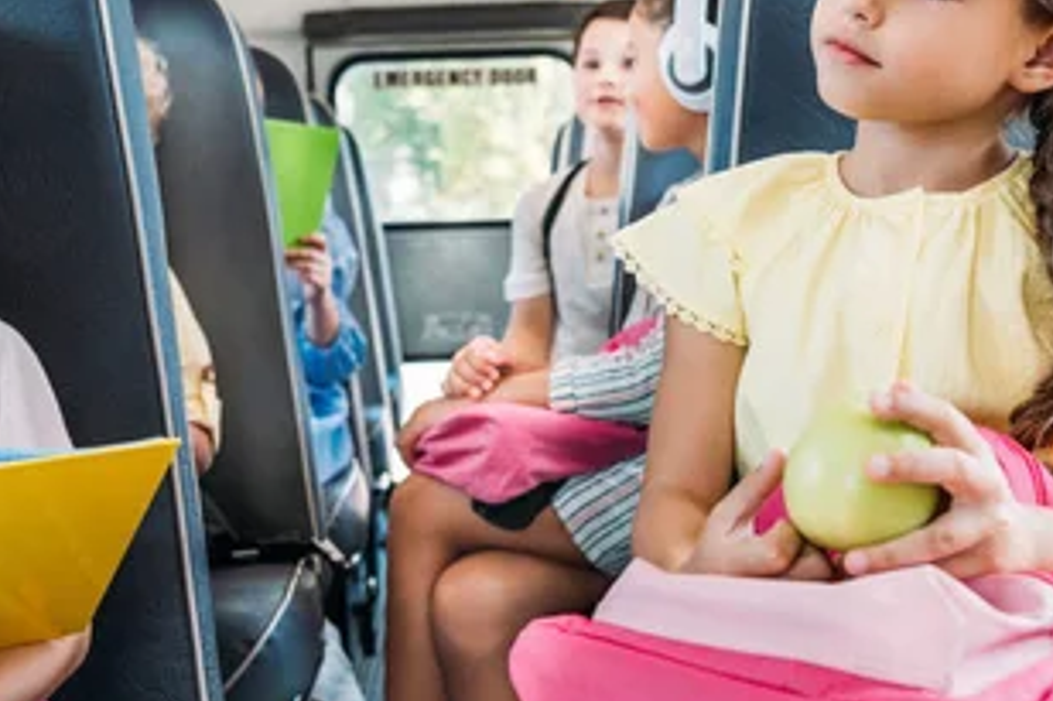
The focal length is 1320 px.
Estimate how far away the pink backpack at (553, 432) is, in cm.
150.2
